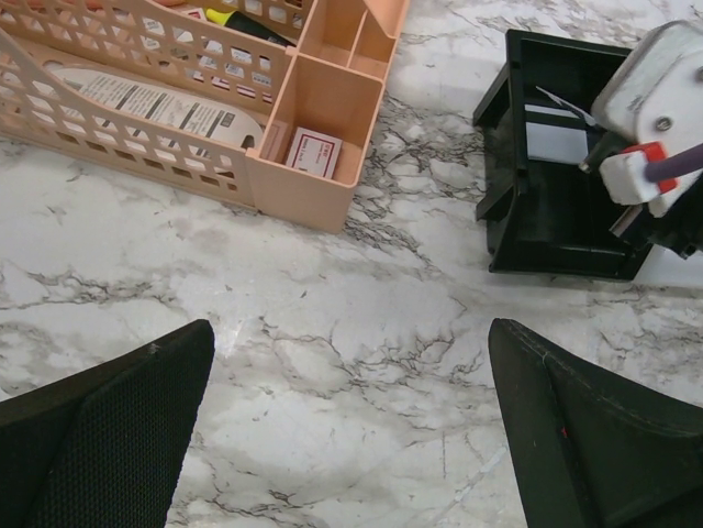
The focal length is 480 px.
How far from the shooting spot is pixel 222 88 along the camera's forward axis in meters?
0.379

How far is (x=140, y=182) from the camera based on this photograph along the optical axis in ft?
1.219

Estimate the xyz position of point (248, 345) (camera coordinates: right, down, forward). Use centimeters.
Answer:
(-7.4, 5.9, 34.7)

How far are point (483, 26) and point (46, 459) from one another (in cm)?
49.4

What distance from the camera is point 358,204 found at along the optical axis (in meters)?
0.388

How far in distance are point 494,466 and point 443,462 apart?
40mm

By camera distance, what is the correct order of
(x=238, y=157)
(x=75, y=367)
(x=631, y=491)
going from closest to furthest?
(x=631, y=491) → (x=238, y=157) → (x=75, y=367)

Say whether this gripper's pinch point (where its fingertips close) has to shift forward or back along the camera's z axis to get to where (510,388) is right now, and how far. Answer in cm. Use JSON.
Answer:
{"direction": "back", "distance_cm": 2.1}

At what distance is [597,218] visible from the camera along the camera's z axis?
39.6 cm

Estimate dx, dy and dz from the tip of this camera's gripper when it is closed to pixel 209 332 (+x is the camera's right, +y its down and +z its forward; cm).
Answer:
(-4.4, 0.1, 0.0)

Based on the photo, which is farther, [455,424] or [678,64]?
[455,424]

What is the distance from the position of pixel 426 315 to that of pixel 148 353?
0.280 m

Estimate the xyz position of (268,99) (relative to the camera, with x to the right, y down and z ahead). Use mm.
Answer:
(-65, -129, 379)

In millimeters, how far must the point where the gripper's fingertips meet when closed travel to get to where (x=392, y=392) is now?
217

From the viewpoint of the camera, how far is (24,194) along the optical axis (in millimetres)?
358

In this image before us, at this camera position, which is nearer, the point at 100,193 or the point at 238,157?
the point at 238,157

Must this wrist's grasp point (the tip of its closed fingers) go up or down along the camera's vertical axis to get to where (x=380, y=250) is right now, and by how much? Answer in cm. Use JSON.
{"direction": "up", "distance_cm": 3.1}

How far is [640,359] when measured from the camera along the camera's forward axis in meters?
0.381

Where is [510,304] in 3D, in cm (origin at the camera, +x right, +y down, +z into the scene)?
(12.9, 3.3, 38.0)

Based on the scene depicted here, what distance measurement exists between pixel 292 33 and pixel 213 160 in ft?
0.536

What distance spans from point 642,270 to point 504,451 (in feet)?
0.582

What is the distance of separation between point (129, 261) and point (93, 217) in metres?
0.043

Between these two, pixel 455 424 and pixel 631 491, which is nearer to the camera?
pixel 631 491

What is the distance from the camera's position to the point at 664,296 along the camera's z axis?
0.399 m

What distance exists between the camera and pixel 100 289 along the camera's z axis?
0.346m

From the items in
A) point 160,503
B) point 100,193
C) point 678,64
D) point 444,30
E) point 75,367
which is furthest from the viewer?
point 444,30

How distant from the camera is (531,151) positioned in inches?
16.43
